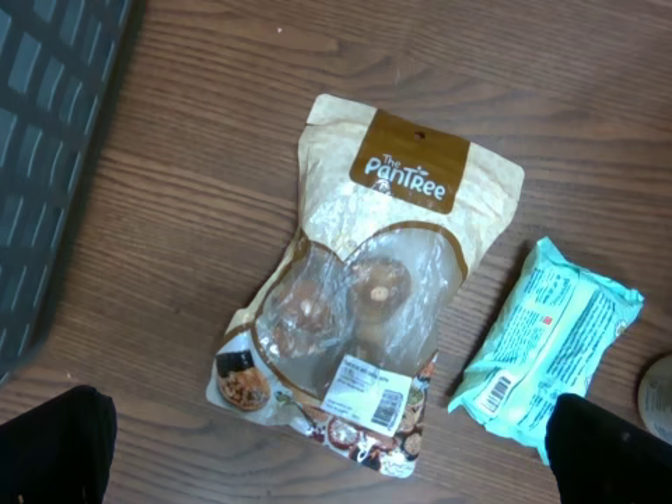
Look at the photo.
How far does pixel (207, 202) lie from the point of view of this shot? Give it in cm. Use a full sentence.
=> Relative to the camera, pixel (207, 202) sits at a depth of 31.9 centimetres.
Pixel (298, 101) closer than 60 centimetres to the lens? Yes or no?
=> yes
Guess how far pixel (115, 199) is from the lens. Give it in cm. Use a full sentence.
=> Measured from the camera, pixel (115, 199) is 31.9 centimetres away.
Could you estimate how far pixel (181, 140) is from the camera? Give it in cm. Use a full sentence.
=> The estimated depth of pixel (181, 140) from the camera is 32.2 centimetres.
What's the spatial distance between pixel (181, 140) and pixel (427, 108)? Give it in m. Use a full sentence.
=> distance from pixel (181, 140) to pixel (427, 108) is roughly 0.177 metres
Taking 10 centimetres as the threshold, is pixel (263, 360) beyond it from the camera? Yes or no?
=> yes
